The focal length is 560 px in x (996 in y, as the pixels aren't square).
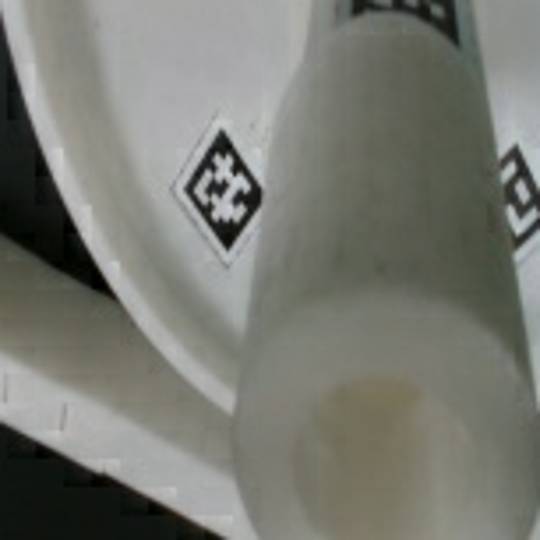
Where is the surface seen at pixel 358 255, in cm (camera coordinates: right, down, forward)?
(1.1, -0.1, 7.2)

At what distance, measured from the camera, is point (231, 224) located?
0.623 ft

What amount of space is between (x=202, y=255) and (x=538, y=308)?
0.115 metres

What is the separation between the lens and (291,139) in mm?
93

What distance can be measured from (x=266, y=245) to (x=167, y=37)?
9.3cm

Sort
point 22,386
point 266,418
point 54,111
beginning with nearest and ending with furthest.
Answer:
point 266,418 < point 54,111 < point 22,386

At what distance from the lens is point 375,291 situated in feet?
0.228

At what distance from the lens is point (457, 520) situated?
0.276 ft

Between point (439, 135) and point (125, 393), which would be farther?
point (125, 393)

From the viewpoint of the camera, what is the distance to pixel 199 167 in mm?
183

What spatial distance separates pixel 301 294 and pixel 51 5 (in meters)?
0.120

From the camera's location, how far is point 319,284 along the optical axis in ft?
0.236

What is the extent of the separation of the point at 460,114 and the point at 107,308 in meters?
0.150

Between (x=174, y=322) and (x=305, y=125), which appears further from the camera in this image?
(x=174, y=322)

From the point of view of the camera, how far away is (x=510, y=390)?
72 mm

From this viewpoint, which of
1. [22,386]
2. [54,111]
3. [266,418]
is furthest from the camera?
[22,386]

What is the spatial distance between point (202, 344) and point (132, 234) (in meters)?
0.034

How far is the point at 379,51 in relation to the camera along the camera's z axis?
92 millimetres

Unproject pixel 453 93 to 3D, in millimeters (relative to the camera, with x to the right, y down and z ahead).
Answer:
(29, -16, 89)

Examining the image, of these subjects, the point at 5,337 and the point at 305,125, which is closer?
the point at 305,125

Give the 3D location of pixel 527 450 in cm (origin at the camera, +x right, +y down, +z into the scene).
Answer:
(3.5, 1.4, 7.5)

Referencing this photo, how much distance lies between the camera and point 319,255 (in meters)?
0.074

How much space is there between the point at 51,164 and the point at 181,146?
4.0 cm
